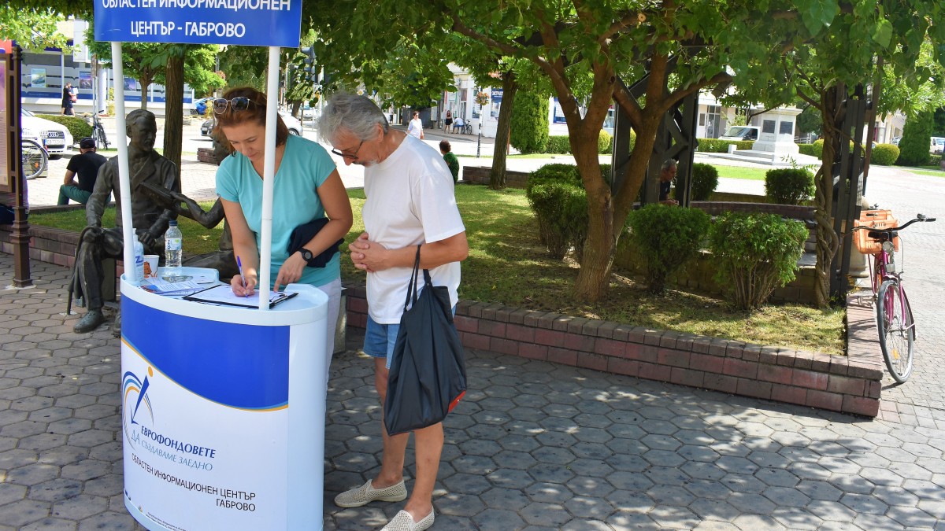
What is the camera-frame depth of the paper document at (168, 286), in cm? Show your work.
Edge pixels: (141, 284), (204, 289)
True size across the view ~ 26.7 cm
Size in pixels = sqrt((204 - 141)**2 + (289 - 284)**2) = 63 px
Focal length ~ 830 px
Distance = focal length * true size / size in pixels = 830 * 26.7 / 63 = 351.8 cm
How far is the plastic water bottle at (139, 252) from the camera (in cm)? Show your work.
Edge pixels: (134, 229), (137, 281)
True size across the view ~ 24.9 cm
Size in pixels = sqrt((137 - 134)**2 + (281 - 229)**2) = 52 px
Distance = focal length * true size / size in pixels = 830 * 24.9 / 52 = 397.4 cm
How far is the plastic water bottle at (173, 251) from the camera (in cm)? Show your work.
Edge pixels: (170, 220), (174, 282)
True size across the view ~ 30.7 cm
Size in pixels = sqrt((174 - 170)**2 + (282 - 220)**2) = 62 px
Distance = focal length * true size / size in pixels = 830 * 30.7 / 62 = 411.0 cm
